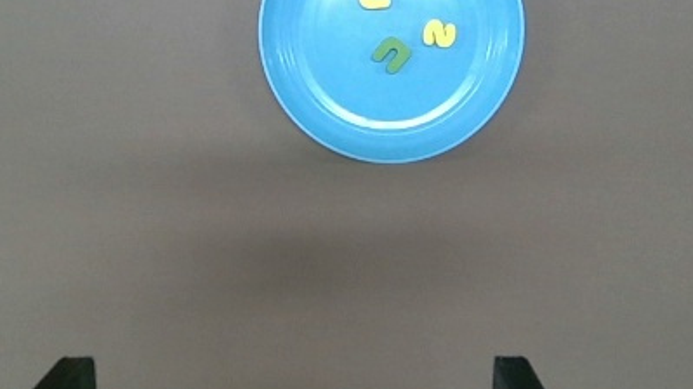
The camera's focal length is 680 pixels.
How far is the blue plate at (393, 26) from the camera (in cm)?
50.7
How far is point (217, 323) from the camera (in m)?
0.563
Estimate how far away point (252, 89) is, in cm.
53.2
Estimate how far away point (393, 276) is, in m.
0.556
